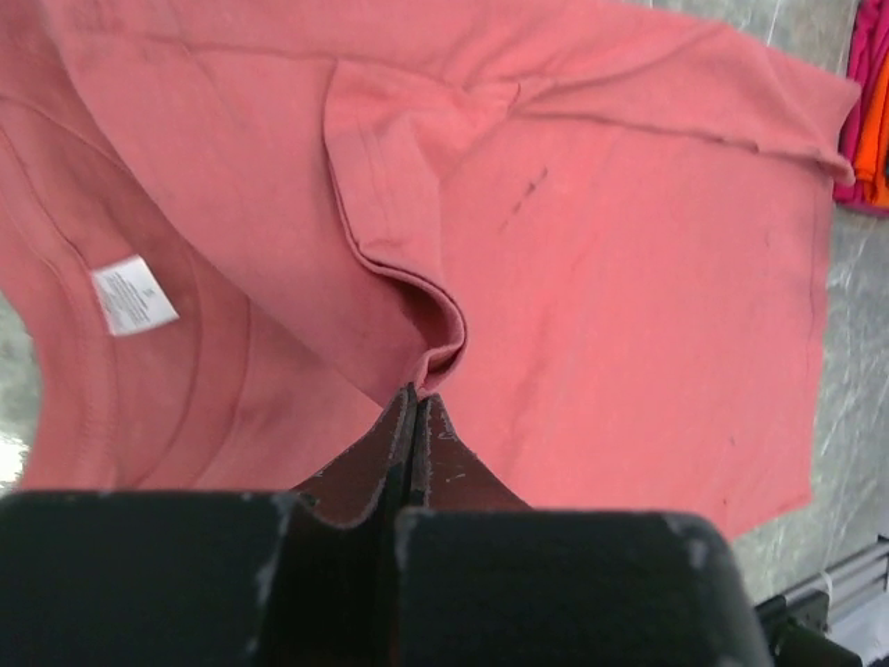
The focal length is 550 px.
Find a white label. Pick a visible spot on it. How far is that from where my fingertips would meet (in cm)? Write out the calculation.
Where the fingertips would meet: at (420, 401), depth: about 14.9 cm
White label: at (136, 306), depth: about 20.8 cm
Ahead = object depth - fingertip depth = 20.8 - 14.9 = 5.9 cm
Right of the fingertips: about -11.2 cm
Down from the fingertips: about -2.9 cm
Distance = sqrt(ahead^2 + right^2 + down^2) = sqrt(5.9^2 + (-11.2)^2 + (-2.9)^2) = 13.0 cm
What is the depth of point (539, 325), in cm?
33.0
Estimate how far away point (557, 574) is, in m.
0.031
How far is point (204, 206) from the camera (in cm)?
20.8
